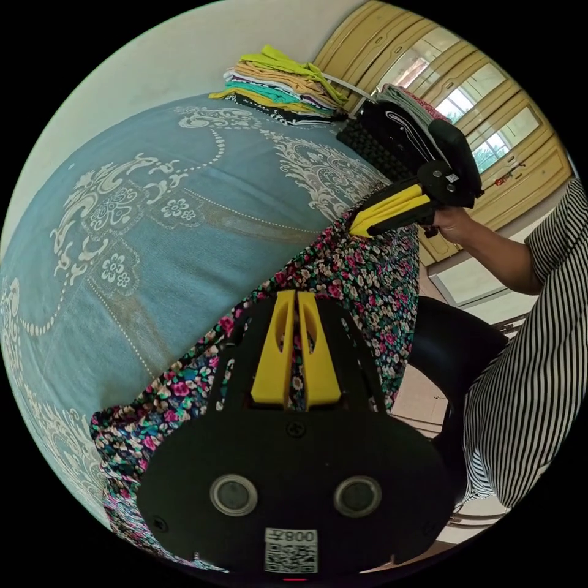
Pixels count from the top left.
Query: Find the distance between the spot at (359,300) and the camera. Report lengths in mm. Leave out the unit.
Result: 256
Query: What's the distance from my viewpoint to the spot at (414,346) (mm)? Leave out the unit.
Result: 333
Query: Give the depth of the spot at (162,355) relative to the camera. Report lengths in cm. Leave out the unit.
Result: 16.3
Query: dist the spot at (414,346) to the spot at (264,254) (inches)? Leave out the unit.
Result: 14.8
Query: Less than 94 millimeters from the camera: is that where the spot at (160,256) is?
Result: no
